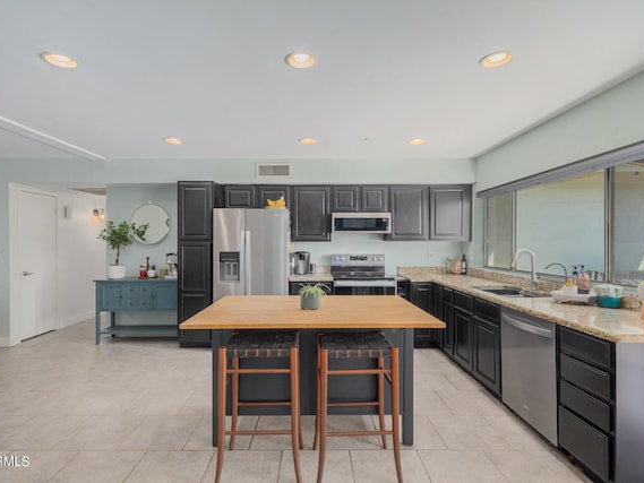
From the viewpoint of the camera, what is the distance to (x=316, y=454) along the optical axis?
2.22 metres

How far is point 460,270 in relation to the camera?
493 cm

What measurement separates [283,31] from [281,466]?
2490mm

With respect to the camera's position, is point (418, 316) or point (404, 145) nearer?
point (418, 316)

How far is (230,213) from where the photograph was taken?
4.36 meters

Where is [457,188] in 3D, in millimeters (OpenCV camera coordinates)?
(1855, -730, 4828)

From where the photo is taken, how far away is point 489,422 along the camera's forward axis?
2.65 m

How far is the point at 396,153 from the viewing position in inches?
176

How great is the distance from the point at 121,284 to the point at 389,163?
396cm

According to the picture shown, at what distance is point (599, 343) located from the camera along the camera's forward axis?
1907 millimetres

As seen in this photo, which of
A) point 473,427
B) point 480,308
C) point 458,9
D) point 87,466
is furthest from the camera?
point 480,308

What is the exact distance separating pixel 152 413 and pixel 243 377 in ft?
3.17

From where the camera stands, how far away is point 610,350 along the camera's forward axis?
1.84 m

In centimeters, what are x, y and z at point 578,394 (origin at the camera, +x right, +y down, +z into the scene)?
(148, 88, 205)

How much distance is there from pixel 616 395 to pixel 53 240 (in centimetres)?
667

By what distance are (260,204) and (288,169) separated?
1.95 feet

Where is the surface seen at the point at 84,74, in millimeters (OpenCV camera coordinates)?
(-1580, -1113, 2270)

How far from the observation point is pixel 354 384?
8.07 ft

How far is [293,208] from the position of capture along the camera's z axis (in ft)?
15.5

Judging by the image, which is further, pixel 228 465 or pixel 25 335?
pixel 25 335

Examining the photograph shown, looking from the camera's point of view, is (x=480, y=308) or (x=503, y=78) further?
(x=480, y=308)

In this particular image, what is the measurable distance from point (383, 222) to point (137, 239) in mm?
3550

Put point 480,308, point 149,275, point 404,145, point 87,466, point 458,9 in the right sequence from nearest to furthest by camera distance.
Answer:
point 458,9
point 87,466
point 480,308
point 404,145
point 149,275
